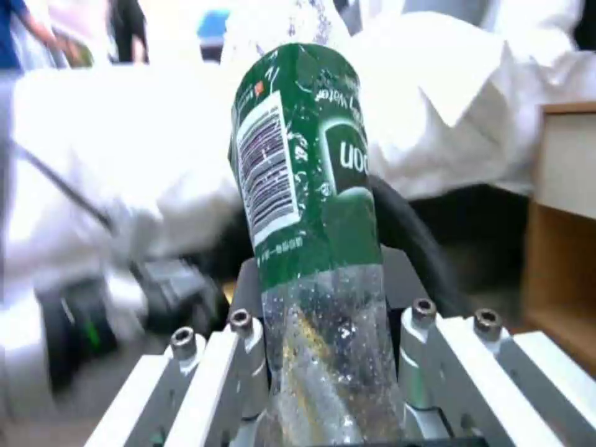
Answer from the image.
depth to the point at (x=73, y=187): 51.5 cm
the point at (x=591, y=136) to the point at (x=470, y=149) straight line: 19.3 cm
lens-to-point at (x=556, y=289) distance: 71.5 cm
